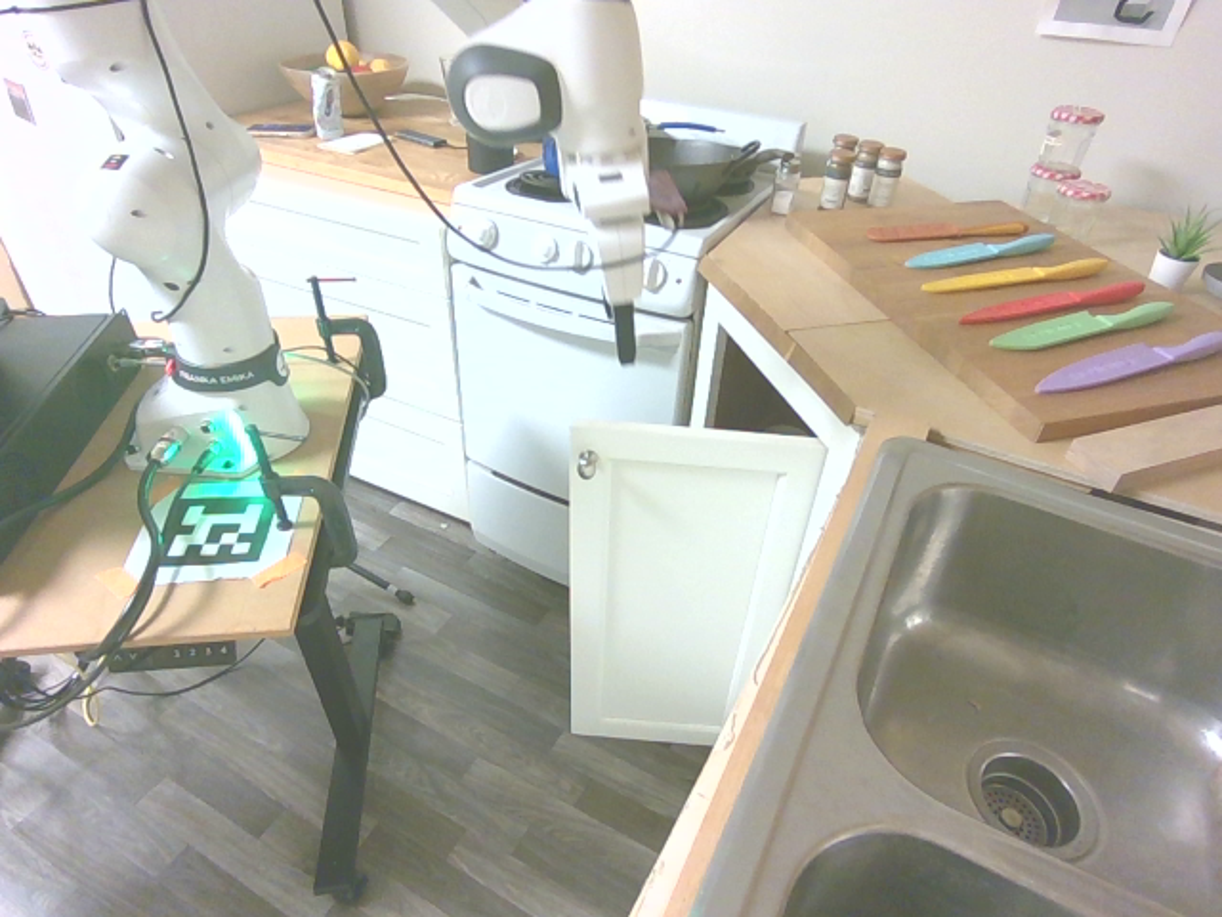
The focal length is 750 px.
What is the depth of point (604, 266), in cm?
70.9
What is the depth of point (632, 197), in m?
0.683
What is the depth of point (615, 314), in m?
0.791
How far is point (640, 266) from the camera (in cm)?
71.3
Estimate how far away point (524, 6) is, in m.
0.650
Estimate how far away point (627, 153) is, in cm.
70.3
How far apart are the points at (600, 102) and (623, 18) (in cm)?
6.7
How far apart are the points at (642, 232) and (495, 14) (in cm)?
26.4
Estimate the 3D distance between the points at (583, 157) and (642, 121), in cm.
6.7
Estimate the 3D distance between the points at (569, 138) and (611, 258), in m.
0.117
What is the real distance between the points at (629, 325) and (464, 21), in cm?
33.9
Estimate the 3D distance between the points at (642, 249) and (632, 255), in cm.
1.0
